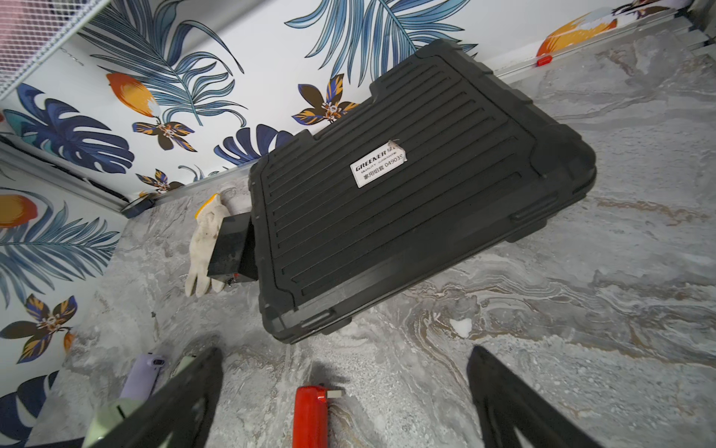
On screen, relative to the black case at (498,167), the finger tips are lower.
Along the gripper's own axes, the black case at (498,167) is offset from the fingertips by 0.145 m to the right, 0.022 m up and 0.177 m forward.
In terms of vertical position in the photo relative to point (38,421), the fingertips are further up.
